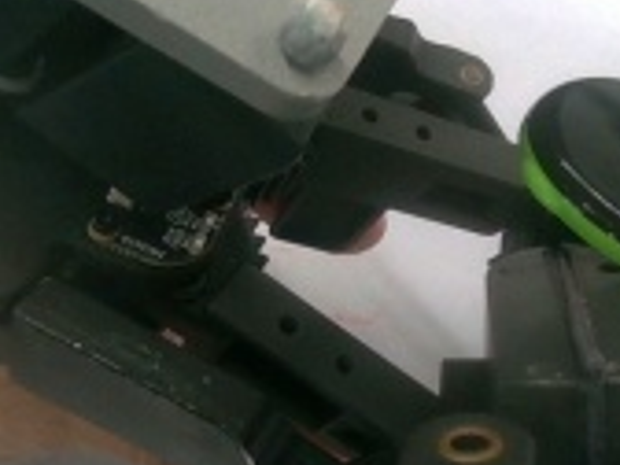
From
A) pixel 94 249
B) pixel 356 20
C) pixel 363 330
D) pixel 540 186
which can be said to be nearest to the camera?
pixel 356 20

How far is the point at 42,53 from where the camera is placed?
3.30 inches

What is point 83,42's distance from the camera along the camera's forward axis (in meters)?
0.077

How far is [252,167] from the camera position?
3.06 inches

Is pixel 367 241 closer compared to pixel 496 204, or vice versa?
pixel 496 204

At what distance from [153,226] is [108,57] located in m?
0.024

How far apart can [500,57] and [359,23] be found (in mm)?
239

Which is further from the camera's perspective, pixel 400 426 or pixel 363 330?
pixel 363 330

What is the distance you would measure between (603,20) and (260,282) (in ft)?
0.755

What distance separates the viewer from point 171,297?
0.095 metres

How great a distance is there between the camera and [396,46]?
0.135 meters

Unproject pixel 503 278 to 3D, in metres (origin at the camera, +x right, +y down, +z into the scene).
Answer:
(0.028, 0.007, 0.114)

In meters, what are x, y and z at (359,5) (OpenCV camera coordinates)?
(0.004, -0.017, 0.063)

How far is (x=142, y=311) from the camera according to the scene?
94mm

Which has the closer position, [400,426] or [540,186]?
[400,426]

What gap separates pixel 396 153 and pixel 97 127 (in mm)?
61

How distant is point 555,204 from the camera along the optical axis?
0.421 ft

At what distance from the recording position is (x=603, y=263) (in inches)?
4.44

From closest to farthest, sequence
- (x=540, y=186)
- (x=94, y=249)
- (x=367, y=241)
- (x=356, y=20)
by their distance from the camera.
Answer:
(x=356, y=20) → (x=94, y=249) → (x=540, y=186) → (x=367, y=241)

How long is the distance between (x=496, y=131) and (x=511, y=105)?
123 mm

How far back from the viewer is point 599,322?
0.320ft

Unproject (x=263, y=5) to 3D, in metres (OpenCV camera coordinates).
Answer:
(-0.003, -0.016, 0.060)

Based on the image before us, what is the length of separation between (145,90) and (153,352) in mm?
29
